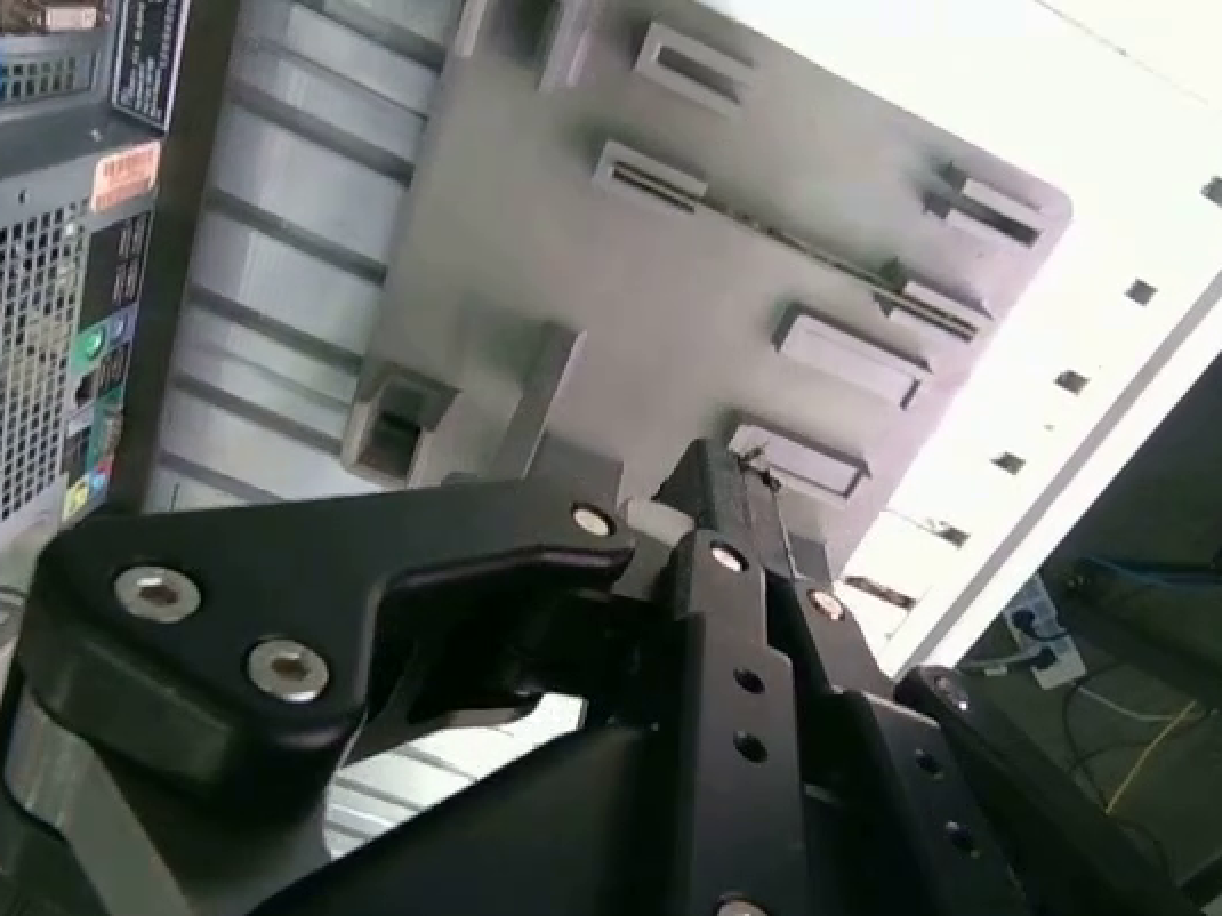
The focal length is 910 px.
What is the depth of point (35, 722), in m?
0.07
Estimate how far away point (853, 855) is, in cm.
8.7
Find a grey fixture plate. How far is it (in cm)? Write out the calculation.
Location: (519, 245)
Edges: (411, 202), (975, 356)
Size in pixels = √((975 − 411)² + (356 − 202)²) = 585 px
Actual size ≈ 21.3 cm
Depth = focal length × actual size / size in pixels = 910 × 21.3 / 585 = 33.1 cm
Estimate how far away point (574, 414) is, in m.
0.36
